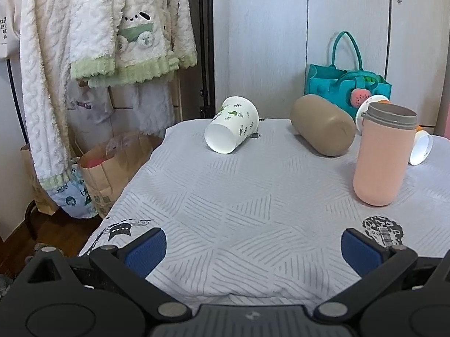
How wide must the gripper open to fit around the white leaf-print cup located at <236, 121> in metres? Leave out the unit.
0.058
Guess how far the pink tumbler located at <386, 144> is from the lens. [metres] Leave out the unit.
0.257
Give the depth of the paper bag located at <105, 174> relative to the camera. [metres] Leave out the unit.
0.896
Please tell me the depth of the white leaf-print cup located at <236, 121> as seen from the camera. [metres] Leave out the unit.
0.395
